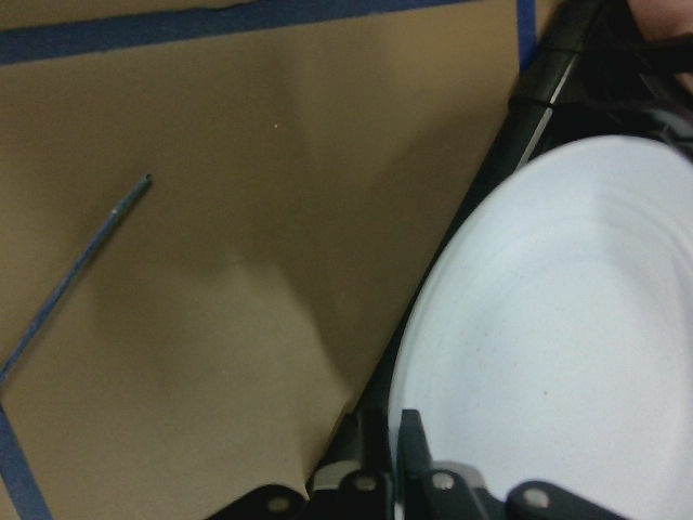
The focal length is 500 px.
Q: For this image, determine the depth of pixel (x=552, y=40). In m, please. Leave out the unit.
A: 0.209
Q: Pixel (x=296, y=246) and pixel (x=491, y=277): which of them is farther from the lens?
A: pixel (x=296, y=246)
Q: How far away from the viewer does pixel (x=135, y=324) sit in m? Leave out the unit.
A: 0.183
